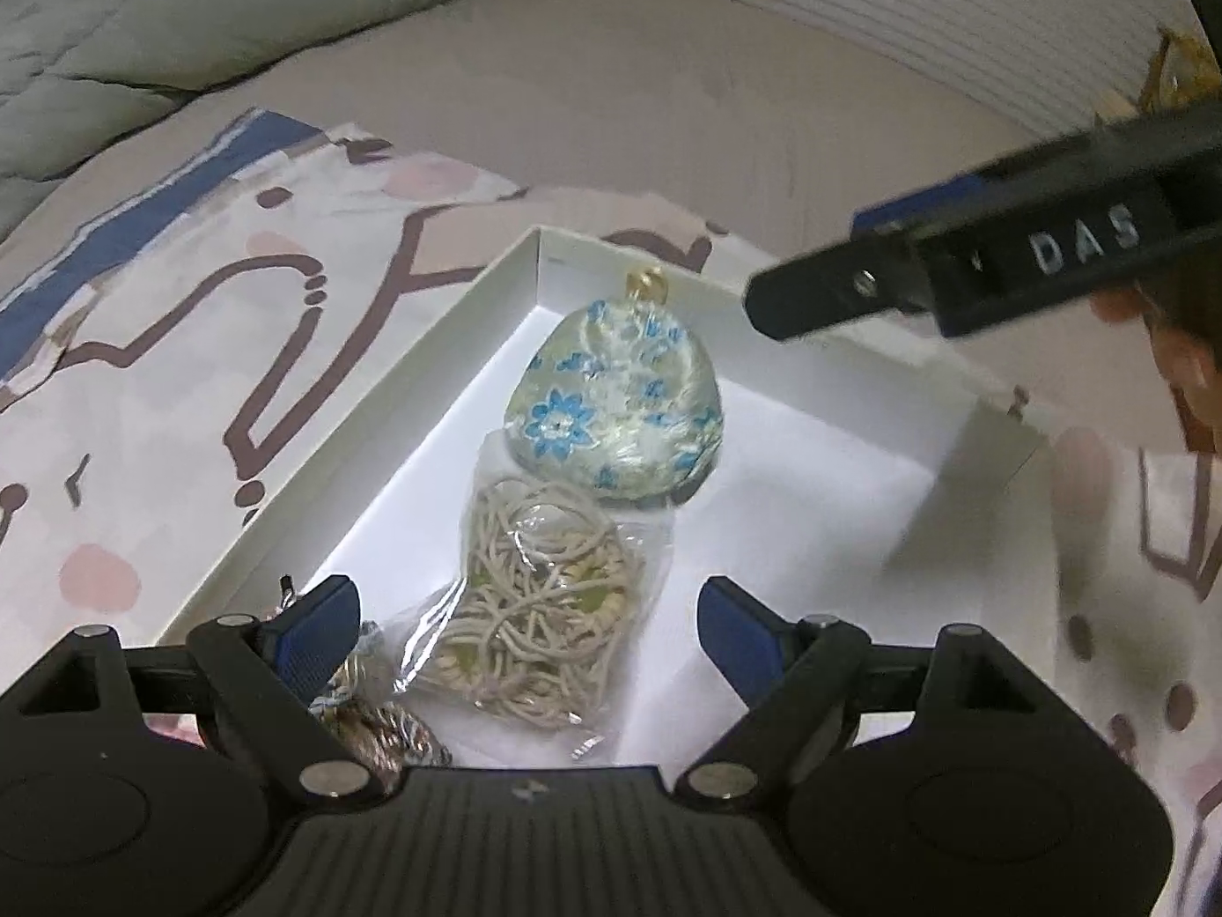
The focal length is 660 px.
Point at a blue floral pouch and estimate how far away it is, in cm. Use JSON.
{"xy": [615, 405], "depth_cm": 25.6}
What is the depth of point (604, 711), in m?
0.21
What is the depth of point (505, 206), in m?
0.37
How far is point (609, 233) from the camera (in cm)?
35.0
